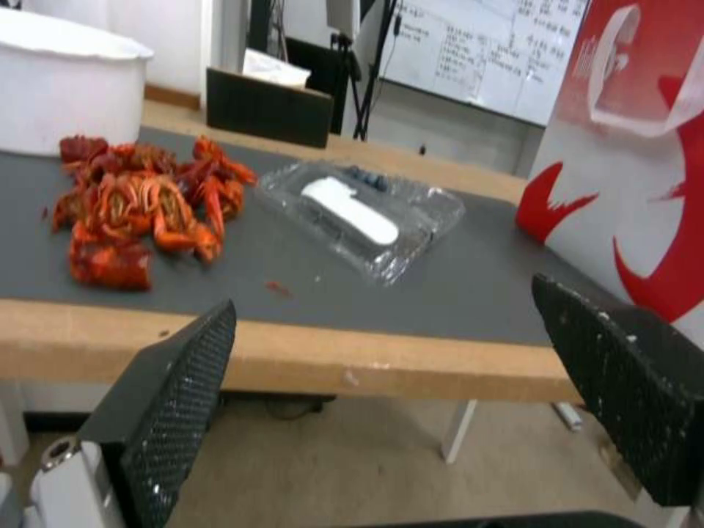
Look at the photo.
Depth-wise, which is further back, the point at (563, 333) or the point at (148, 435)? -> It's the point at (563, 333).
What's the distance from my viewpoint to the point at (601, 357)? -> 0.085 m.
Is the point at (201, 353) out past 0.06 m from the camera? -> Yes
Has the point at (155, 497) got more than 0.1 m of space between it and the camera? -> No
For this image, determine the depth of the point at (207, 353). -> The depth is 0.100 m.
Find the depth of the point at (197, 422). -> I'd estimate 0.092 m.
